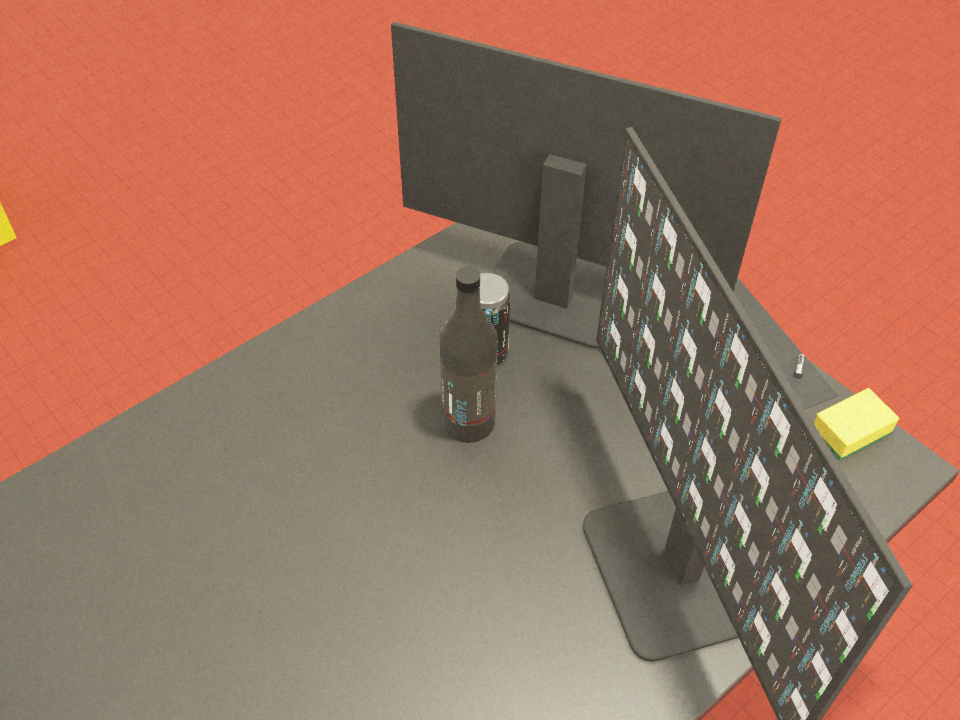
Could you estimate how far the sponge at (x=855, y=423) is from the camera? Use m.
1.47 m
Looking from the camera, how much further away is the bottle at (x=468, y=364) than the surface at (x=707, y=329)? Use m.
0.30 m
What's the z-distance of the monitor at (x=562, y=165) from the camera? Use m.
1.45 m
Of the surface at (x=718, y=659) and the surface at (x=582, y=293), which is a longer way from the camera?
The surface at (x=582, y=293)
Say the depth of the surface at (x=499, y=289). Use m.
1.48 m
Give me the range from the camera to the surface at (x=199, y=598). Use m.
1.33 m
